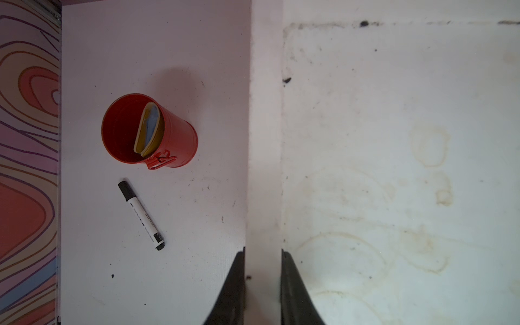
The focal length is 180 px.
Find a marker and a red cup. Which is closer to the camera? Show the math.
Marker: pixel (130, 198), depth ≈ 35.6 cm
Red cup: pixel (174, 153), depth ≈ 29.1 cm
Compare the depths: 29.1 < 35.6
Answer: red cup
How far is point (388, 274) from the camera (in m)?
0.101
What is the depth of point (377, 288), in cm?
10.1
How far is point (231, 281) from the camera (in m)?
0.074
